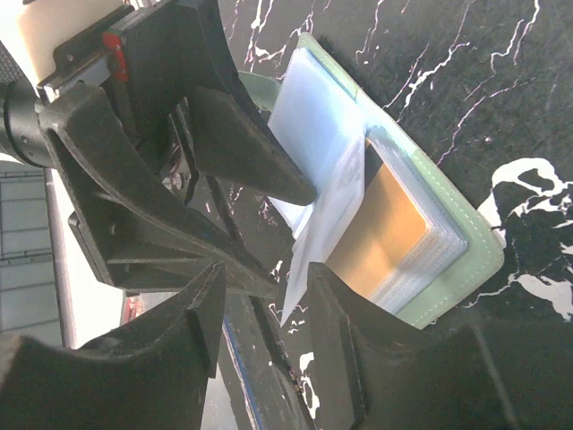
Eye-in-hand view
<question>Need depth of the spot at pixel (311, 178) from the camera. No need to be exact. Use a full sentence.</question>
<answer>Relative to the camera, the spot at pixel (311, 178) sits at a depth of 21 centimeters.</answer>
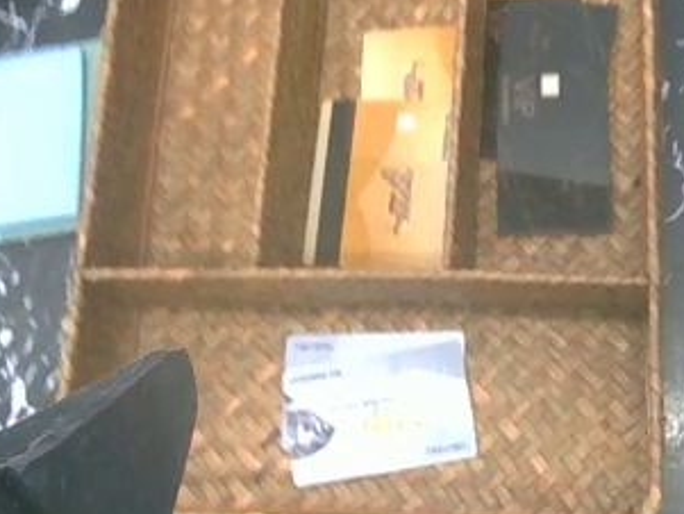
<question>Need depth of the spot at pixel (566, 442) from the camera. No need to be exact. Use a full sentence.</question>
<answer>Relative to the camera, the spot at pixel (566, 442) sits at a depth of 43 centimeters.</answer>
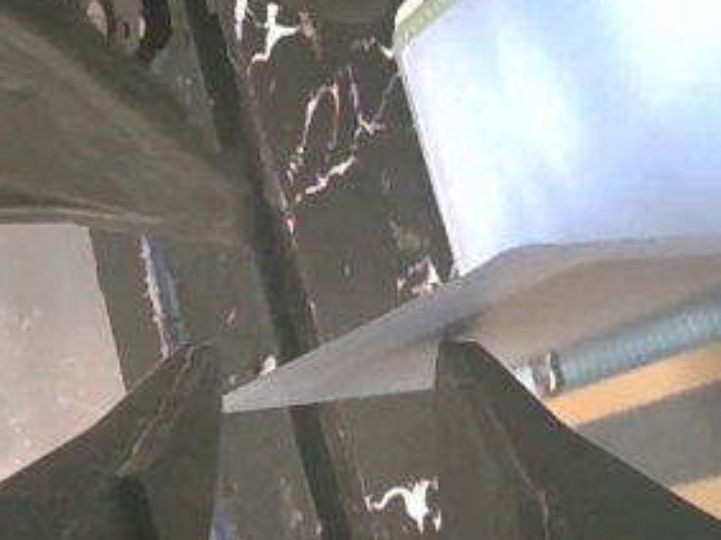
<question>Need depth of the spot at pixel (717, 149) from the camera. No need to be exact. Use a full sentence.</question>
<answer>Relative to the camera, the spot at pixel (717, 149) sits at a depth of 15 centimeters.</answer>
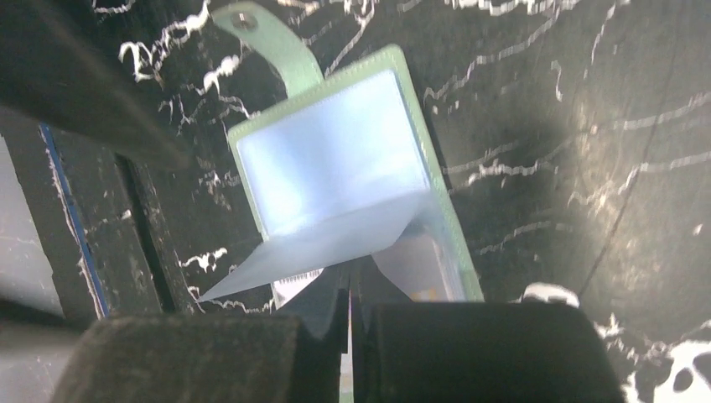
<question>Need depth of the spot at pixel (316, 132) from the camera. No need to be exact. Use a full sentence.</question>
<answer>Relative to the camera, the spot at pixel (316, 132) sits at a depth of 17 centimeters.</answer>
